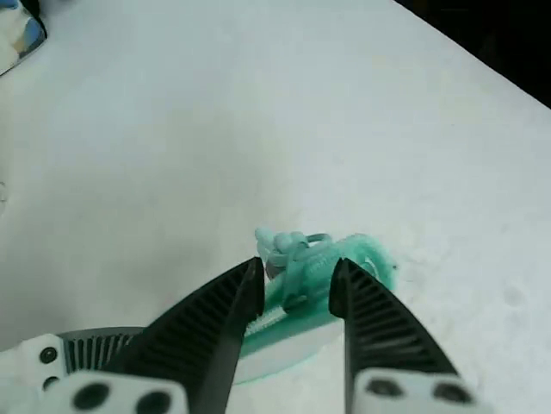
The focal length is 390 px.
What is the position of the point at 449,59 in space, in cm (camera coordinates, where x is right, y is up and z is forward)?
(17.4, 15.3, 40.6)

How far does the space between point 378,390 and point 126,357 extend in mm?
53

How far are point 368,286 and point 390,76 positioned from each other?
0.333 meters

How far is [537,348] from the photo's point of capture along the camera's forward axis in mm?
325

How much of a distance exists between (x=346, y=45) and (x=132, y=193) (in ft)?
0.861

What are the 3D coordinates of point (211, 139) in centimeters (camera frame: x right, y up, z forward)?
(-6.8, 6.5, 36.9)

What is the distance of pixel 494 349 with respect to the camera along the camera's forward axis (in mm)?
324

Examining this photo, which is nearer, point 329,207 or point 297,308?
point 297,308

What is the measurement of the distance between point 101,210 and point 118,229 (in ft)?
0.081

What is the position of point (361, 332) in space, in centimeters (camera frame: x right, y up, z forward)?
(1.9, -3.1, 9.6)

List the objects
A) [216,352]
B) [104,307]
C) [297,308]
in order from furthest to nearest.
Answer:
1. [104,307]
2. [297,308]
3. [216,352]

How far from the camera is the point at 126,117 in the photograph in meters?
0.371

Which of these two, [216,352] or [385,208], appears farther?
[385,208]

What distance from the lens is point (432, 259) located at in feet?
1.124

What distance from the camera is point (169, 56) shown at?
0.394 metres

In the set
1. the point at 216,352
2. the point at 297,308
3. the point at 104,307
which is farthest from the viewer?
the point at 104,307

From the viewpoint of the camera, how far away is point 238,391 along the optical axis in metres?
0.304

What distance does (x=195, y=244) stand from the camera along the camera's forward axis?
33.7cm

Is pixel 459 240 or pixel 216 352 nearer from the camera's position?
pixel 216 352

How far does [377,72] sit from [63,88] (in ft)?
1.022

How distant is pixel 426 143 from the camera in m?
0.376

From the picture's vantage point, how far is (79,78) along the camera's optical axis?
0.382 metres

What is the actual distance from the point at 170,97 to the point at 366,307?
0.332 metres
